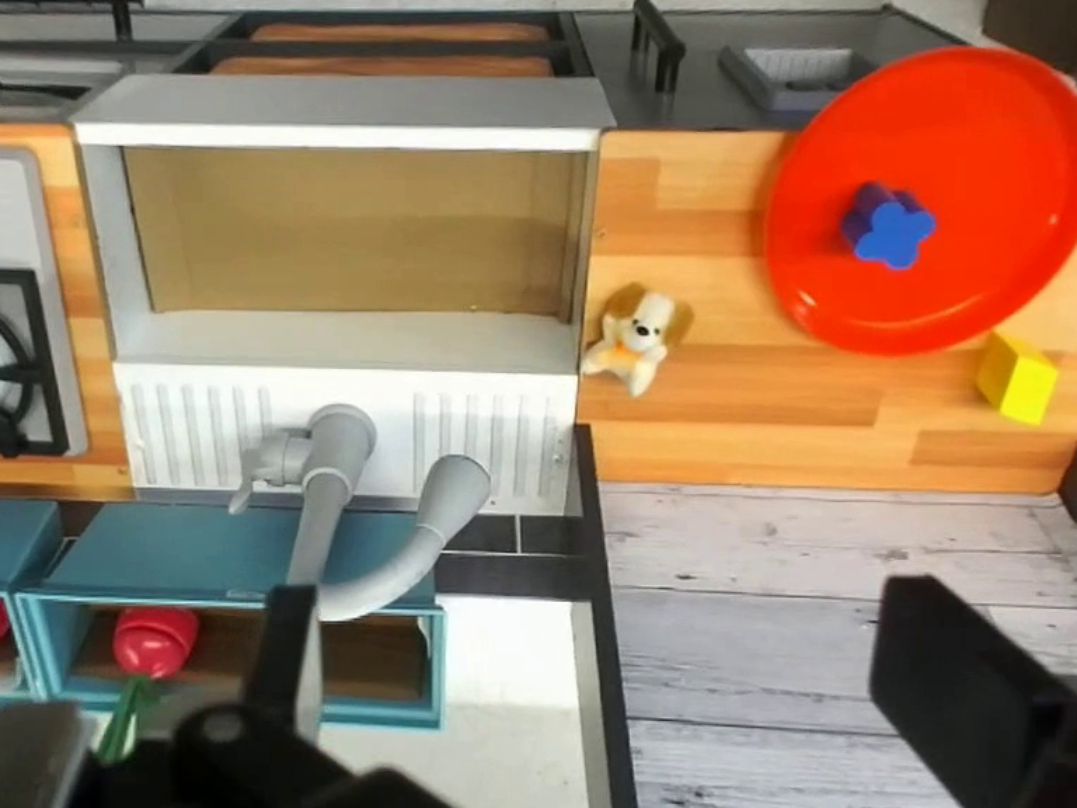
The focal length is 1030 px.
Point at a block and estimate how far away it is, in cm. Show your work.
Pixel: (886, 226)
Edges: (850, 207), (919, 247)
Span in pixels = √((919 - 850)² + (247 - 207)²) = 80 px
Physical span ≈ 4.6 cm
Distance = focal length × physical span / span in pixels = 1030 × 4.6 / 80 = 59.2 cm
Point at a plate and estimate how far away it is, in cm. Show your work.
Pixel: (1023, 155)
Edges: (844, 93), (1017, 310)
Span in pixels = √((1017 - 844)² + (310 - 93)²) = 278 px
Physical span ≈ 17.2 cm
Distance = focal length × physical span / span in pixels = 1030 × 17.2 / 278 = 63.7 cm
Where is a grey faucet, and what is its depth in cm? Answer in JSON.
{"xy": [417, 550], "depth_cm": 61.9}
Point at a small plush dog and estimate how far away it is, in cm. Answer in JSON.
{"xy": [634, 342], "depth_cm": 67.1}
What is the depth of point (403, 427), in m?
0.731
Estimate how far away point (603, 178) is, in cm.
62.9
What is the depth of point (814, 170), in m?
0.609
